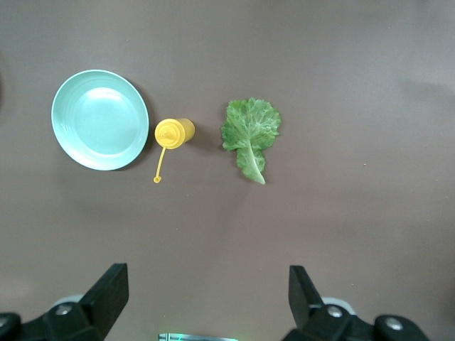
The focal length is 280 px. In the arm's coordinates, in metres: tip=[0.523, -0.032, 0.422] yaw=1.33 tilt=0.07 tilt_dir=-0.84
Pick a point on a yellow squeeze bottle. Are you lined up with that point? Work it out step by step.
Yellow squeeze bottle: at (173, 131)
Spot straight below the gripper: (230, 164)
Error right in the image ≈ -0.082 m
Error up in the image ≈ 0.075 m
Image right, in the arm's axes = (cos(yaw), sin(yaw)) = (cos(1.33), sin(1.33)) = (0.238, 0.971)
Image up, in the arm's axes = (-sin(yaw), cos(yaw)) = (-0.971, 0.238)
Move = error right · image right + error up · image up = -0.082 · (0.238, 0.971) + 0.075 · (-0.971, 0.238) = (-0.092, -0.062) m
New position = tip + move = (0.523, -0.032) + (-0.092, -0.062) = (0.431, -0.094) m
Length of the move = √((-0.092)² + (-0.062)²) = 0.111 m
Lined up (within 0.02 m)? 0.111 ≥ 0.02, so no
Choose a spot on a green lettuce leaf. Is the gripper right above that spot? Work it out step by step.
Green lettuce leaf: at (253, 121)
Spot straight below the gripper: (230, 164)
Error right in the image ≈ 0.047 m
Error up in the image ≈ 0.089 m
Image right, in the arm's axes = (cos(yaw), sin(yaw)) = (cos(1.33), sin(1.33)) = (0.238, 0.971)
Image up, in the arm's axes = (-sin(yaw), cos(yaw)) = (-0.971, 0.238)
Move = error right · image right + error up · image up = 0.047 · (0.238, 0.971) + 0.089 · (-0.971, 0.238) = (-0.075, 0.067) m
New position = tip + move = (0.523, -0.032) + (-0.075, 0.067) = (0.448, 0.035) m
Length of the move = √((-0.075)² + 0.067²) = 0.101 m
Lined up (within 0.02 m)? 0.101 ≥ 0.02, so no
